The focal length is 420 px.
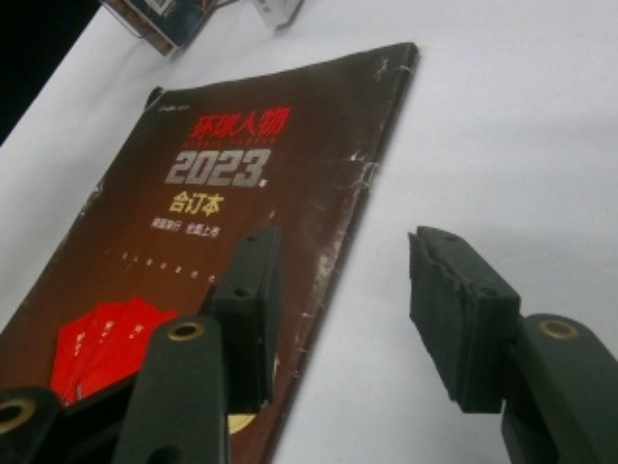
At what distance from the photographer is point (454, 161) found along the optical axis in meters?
0.161

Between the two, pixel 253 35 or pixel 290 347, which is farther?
pixel 253 35

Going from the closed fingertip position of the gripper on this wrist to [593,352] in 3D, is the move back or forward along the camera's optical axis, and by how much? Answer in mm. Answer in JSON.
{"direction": "back", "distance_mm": 50}

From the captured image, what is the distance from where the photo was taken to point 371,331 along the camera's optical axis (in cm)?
14.6

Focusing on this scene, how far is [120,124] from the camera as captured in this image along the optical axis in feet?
1.141

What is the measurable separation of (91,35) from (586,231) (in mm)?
601

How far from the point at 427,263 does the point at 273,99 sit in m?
0.175

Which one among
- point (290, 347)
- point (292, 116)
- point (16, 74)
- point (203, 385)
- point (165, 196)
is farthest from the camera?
point (16, 74)

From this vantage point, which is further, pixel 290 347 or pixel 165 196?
pixel 165 196

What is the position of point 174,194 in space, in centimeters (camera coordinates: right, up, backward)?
(-7.8, 2.2, -24.3)

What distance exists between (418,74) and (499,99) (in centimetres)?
4.3

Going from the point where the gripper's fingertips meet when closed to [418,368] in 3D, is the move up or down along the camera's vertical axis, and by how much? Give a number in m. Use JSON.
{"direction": "down", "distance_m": 0.036}

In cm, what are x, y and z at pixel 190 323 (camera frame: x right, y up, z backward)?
(-2.0, -1.6, -7.2)

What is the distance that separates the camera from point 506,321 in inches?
2.79

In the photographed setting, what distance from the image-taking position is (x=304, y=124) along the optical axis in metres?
0.212

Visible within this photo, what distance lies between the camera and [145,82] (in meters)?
0.363

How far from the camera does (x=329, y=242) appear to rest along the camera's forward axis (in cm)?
16.9

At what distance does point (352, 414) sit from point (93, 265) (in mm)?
189

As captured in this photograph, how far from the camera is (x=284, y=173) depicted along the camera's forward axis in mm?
203

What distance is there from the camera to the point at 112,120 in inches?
14.28

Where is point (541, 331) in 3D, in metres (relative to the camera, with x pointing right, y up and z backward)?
(0.038, -0.016, -0.068)

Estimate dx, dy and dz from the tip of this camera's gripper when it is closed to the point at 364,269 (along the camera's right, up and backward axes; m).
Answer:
(0.012, -0.008, -0.047)

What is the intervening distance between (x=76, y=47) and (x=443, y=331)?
62.5cm

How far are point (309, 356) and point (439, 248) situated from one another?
0.267 ft

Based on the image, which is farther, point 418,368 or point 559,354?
point 418,368

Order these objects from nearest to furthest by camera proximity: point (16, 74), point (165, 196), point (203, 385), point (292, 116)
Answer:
point (203, 385), point (292, 116), point (165, 196), point (16, 74)

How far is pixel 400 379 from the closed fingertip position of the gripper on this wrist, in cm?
5.0
